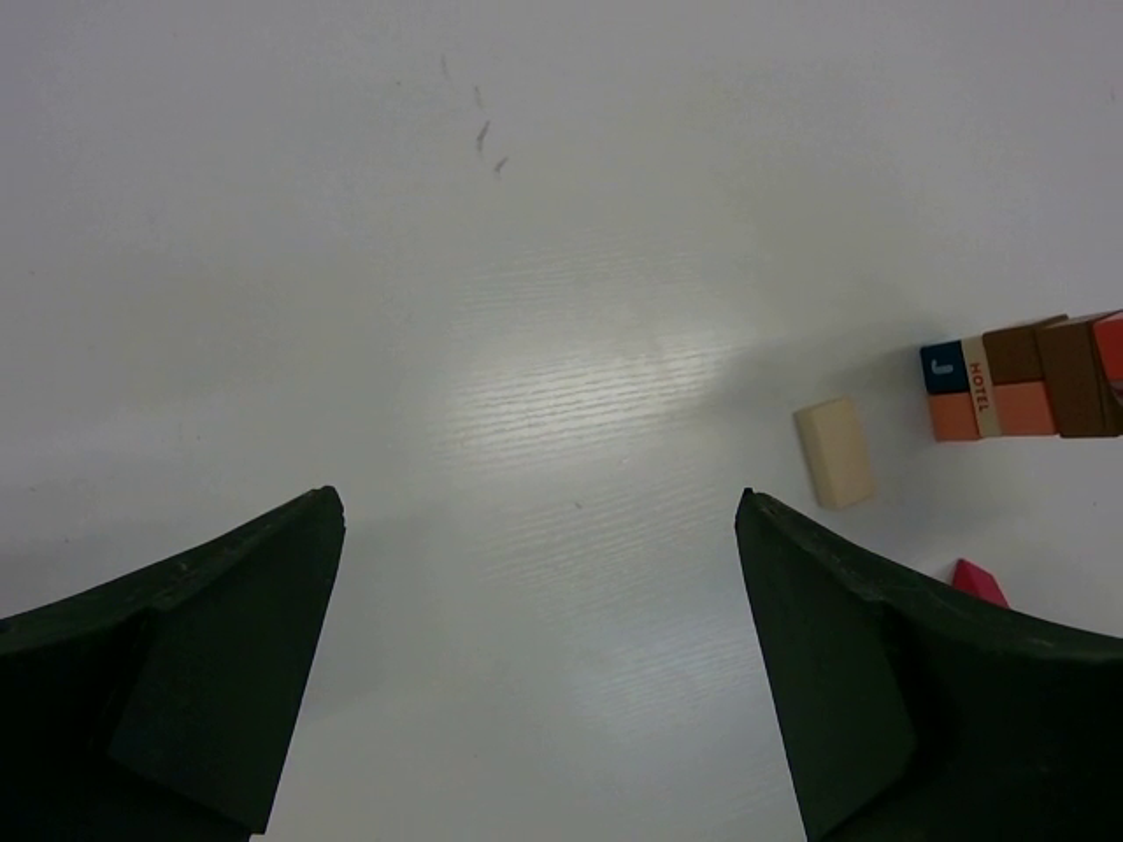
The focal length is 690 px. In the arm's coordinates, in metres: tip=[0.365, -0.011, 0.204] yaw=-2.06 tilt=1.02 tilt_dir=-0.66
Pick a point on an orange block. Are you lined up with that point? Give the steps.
Orange block: pixel (1023, 402)
Spot straight below the gripper: (443, 507)
Offset right in the picture ≈ 0.309 m
Offset up in the picture ≈ 0.054 m
Picture right, in the arm's axes = (cos(yaw), sin(yaw)) = (cos(-2.06), sin(-2.06)) = (-0.470, -0.883)
Picture up, in the arm's axes = (-sin(yaw), cos(yaw)) = (0.883, -0.470)
Move = offset right × picture right + offset up × picture up = 0.309 × (-0.470, -0.883) + 0.054 × (0.883, -0.470) = (-0.098, -0.298) m
Goal = tip + move = (0.365, -0.011) + (-0.098, -0.298) = (0.267, -0.309) m
Distance to move = √((-0.098)² + (-0.298)²) = 0.314 m
Lined up (within 0.02 m)? 0.314 ≥ 0.02, so no
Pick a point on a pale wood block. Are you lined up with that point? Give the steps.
Pale wood block: pixel (832, 437)
Spot straight below the gripper: (443, 507)
Offset right in the picture ≈ 0.218 m
Offset up in the picture ≈ 0.037 m
Picture right, in the arm's axes = (cos(yaw), sin(yaw)) = (cos(-2.06), sin(-2.06)) = (-0.470, -0.883)
Picture up, in the arm's axes = (-sin(yaw), cos(yaw)) = (0.883, -0.470)
Move = offset right × picture right + offset up × picture up = 0.218 × (-0.470, -0.883) + 0.037 × (0.883, -0.470) = (-0.070, -0.210) m
Goal = tip + move = (0.365, -0.011) + (-0.070, -0.210) = (0.295, -0.221) m
Distance to move = √((-0.070)² + (-0.210)²) = 0.221 m
Lined up (within 0.02 m)? 0.221 ≥ 0.02, so no
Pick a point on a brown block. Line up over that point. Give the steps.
Brown block: pixel (1011, 346)
Spot straight below the gripper: (443, 507)
Offset right in the picture ≈ 0.300 m
Offset up in the picture ≈ 0.085 m
Picture right, in the arm's axes = (cos(yaw), sin(yaw)) = (cos(-2.06), sin(-2.06)) = (-0.470, -0.883)
Picture up, in the arm's axes = (-sin(yaw), cos(yaw)) = (0.883, -0.470)
Move = offset right × picture right + offset up × picture up = 0.300 × (-0.470, -0.883) + 0.085 × (0.883, -0.470) = (-0.066, -0.305) m
Goal = tip + move = (0.365, -0.011) + (-0.066, -0.305) = (0.299, -0.316) m
Distance to move = √((-0.066)² + (-0.305)²) = 0.312 m
Lined up already (within 0.02 m)? 0.312 ≥ 0.02, so no
